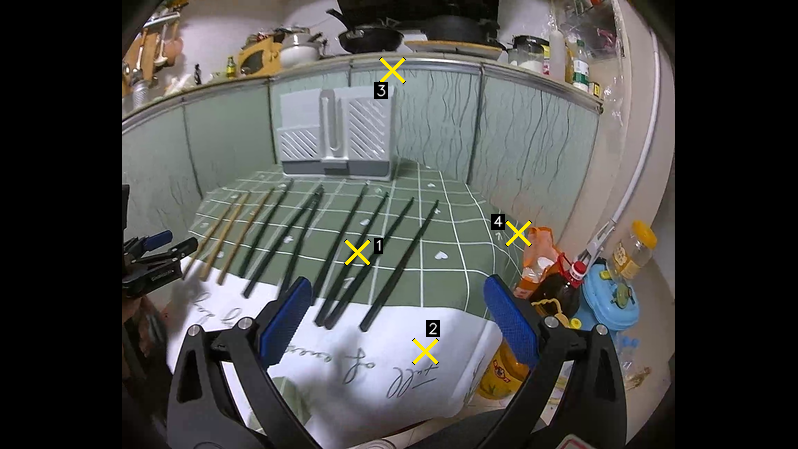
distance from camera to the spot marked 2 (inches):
6.0
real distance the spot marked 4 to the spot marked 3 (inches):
24.2
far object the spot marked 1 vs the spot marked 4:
spot marked 4
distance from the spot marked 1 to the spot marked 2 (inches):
5.2
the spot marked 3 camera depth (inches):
22.6
